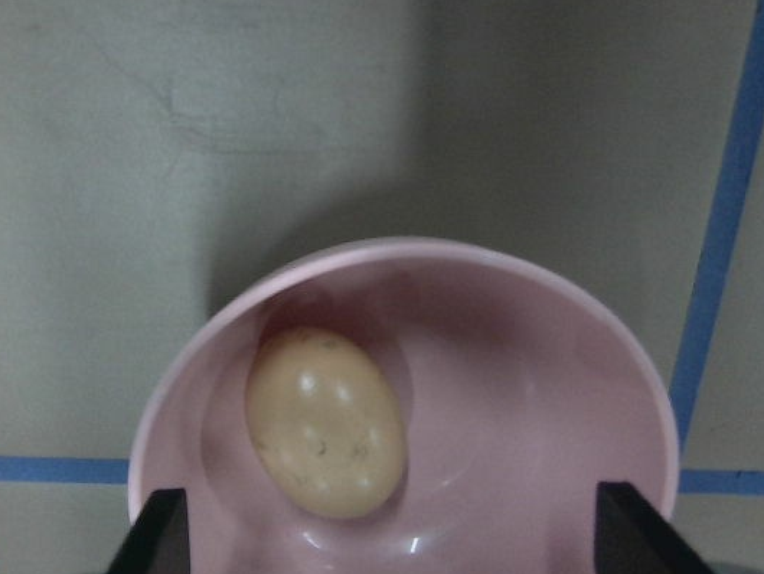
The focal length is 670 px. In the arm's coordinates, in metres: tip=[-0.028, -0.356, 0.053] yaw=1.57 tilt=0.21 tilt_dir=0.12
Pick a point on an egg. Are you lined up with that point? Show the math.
Egg: pixel (325, 424)
Spot straight below the gripper: (378, 451)
Gap right in the image ~ -0.014 m
Gap up in the image ~ 0.008 m
Image right, in the arm's axes = (cos(yaw), sin(yaw)) = (cos(1.57), sin(1.57)) = (0.001, 1.000)
Image up, in the arm's axes = (-sin(yaw), cos(yaw)) = (-1.000, 0.001)
Move = gap right * image right + gap up * image up = -0.014 * (0.001, 1.000) + 0.008 * (-1.000, 0.001) = (-0.008, -0.014) m
New position = tip + move = (-0.028, -0.356) + (-0.008, -0.014) = (-0.036, -0.370) m
Length of the move = sqrt((-0.008)**2 + (-0.014)**2) = 0.016 m
Lined up (within 0.02 m)? 0.016 < 0.02, so yes
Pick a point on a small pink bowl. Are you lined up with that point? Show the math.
Small pink bowl: pixel (534, 400)
Spot straight below the gripper: (378, 451)
Gap right in the image ~ 0.049 m
Gap up in the image ~ 0.003 m
Image right, in the arm's axes = (cos(yaw), sin(yaw)) = (cos(1.57), sin(1.57)) = (0.001, 1.000)
Image up, in the arm's axes = (-sin(yaw), cos(yaw)) = (-1.000, 0.001)
Move = gap right * image right + gap up * image up = 0.049 * (0.001, 1.000) + 0.003 * (-1.000, 0.001) = (-0.003, 0.049) m
New position = tip + move = (-0.028, -0.356) + (-0.003, 0.049) = (-0.031, -0.307) m
Length of the move = sqrt((-0.003)**2 + 0.049**2) = 0.049 m
Lined up (within 0.02 m)? 0.049 >= 0.02, so no
